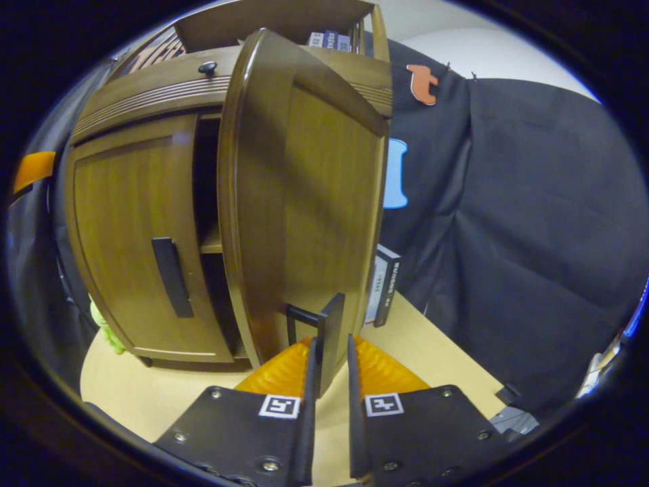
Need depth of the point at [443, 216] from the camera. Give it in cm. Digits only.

72.3

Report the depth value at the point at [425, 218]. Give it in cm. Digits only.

73.8

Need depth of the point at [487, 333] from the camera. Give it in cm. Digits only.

56.1

